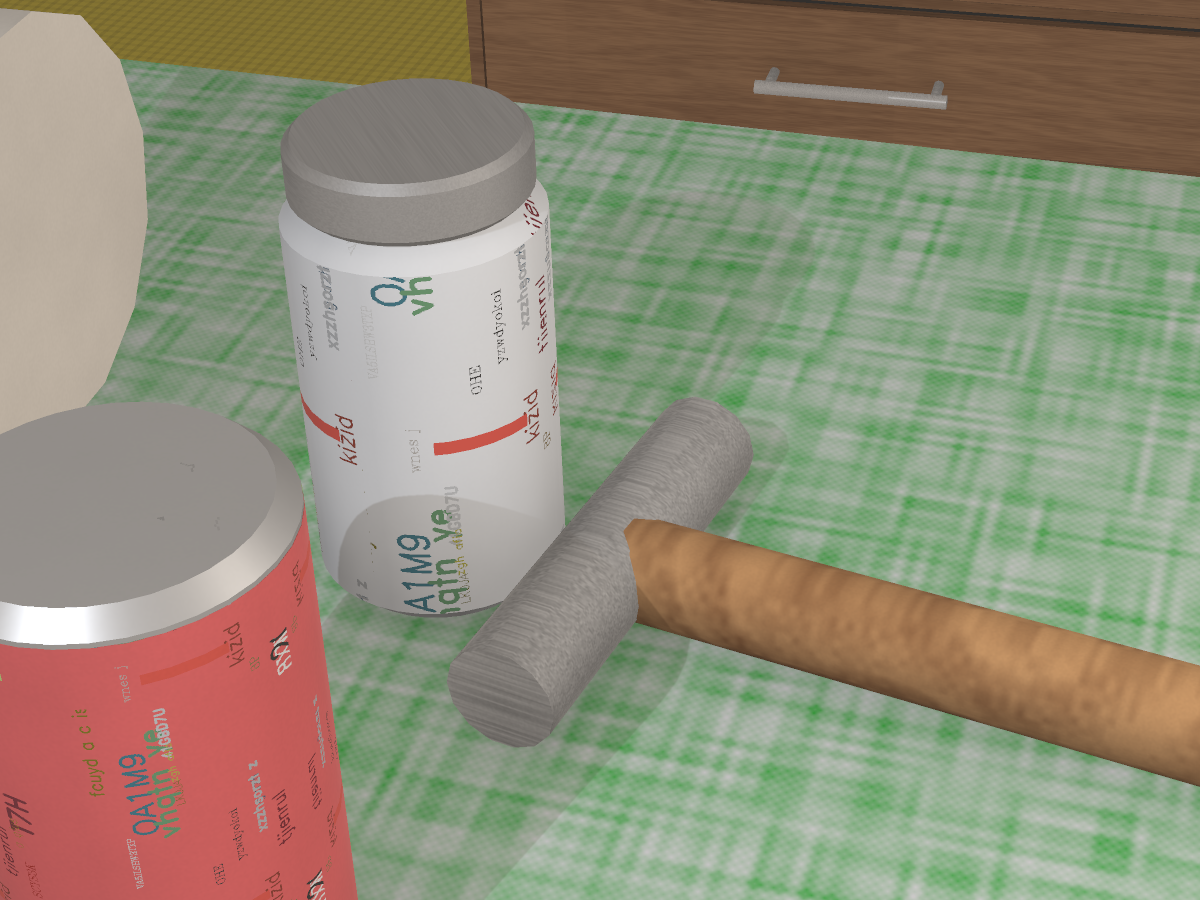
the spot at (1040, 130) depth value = 171.3 cm
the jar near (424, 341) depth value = 47.3 cm
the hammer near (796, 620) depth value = 48.8 cm
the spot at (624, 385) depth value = 60.7 cm
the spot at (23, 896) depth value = 37.4 cm
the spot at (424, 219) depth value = 45.9 cm
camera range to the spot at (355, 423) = 49.0 cm
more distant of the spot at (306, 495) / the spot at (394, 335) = the spot at (306, 495)
